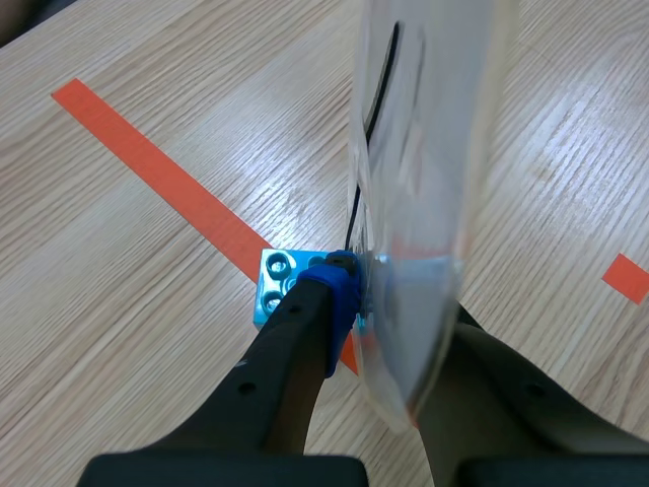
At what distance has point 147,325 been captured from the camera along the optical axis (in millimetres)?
194

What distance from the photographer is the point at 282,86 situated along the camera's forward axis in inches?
9.82

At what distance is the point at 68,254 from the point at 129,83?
0.390 ft

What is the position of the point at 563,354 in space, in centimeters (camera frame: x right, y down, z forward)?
(11.0, 4.8, 18.4)

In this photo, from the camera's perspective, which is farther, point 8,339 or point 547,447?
point 8,339

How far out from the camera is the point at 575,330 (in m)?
0.189

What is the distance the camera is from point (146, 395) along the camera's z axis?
0.595 feet

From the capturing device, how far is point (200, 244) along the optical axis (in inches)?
8.25

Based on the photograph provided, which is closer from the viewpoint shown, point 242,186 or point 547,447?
point 547,447

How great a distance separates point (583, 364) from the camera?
18.3 centimetres

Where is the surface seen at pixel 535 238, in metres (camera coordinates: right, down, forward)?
(0.109, -0.007, 0.207)

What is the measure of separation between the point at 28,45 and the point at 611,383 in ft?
1.315

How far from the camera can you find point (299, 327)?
102 millimetres

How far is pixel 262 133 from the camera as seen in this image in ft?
0.774

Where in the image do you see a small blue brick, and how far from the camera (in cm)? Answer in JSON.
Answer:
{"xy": [277, 284], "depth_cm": 18.4}

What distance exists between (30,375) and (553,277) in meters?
0.258

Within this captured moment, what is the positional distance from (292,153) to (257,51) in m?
0.087

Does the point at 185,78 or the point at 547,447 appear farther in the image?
the point at 185,78
